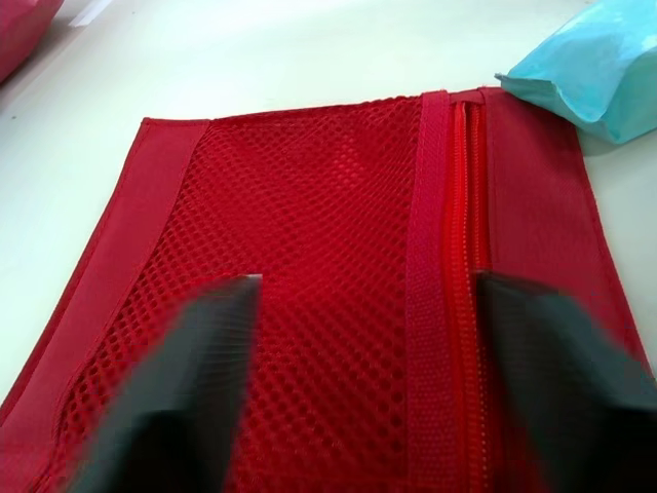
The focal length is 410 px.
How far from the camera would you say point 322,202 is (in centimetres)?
14.7

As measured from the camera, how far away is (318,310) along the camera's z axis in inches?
4.50

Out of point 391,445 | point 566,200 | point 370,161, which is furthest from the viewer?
point 370,161

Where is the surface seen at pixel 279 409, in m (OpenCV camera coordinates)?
(-0.013, 0.041, 0.101)

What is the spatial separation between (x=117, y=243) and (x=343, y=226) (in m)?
0.10

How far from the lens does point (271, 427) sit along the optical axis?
0.325ft

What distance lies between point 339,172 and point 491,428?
102mm

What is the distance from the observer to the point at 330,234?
13.6cm

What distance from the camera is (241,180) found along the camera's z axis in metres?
0.17

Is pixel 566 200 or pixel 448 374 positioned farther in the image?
pixel 566 200

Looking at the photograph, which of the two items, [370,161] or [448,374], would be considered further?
[370,161]

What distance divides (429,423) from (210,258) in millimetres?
95

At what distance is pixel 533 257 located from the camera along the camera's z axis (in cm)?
11.0

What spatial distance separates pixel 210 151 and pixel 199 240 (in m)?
0.05

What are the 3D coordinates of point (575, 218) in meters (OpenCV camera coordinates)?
(0.070, -0.008, 0.116)

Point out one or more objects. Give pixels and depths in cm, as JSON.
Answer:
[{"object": "pouch", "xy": [329, 236], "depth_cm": 13.5}]

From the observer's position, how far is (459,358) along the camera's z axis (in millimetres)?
90

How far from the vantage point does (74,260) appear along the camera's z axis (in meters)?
0.17
